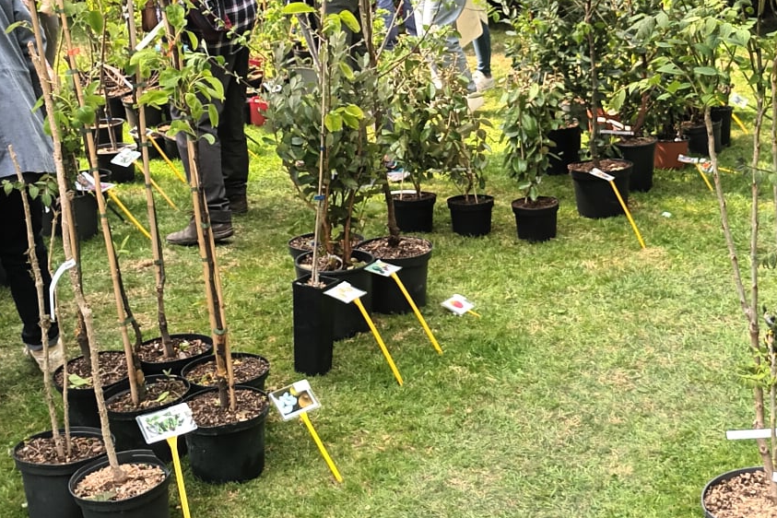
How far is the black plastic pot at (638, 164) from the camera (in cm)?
574.6
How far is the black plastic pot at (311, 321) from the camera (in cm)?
381.1
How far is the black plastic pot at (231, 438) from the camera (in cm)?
316.4
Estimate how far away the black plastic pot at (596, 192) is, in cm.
539.8
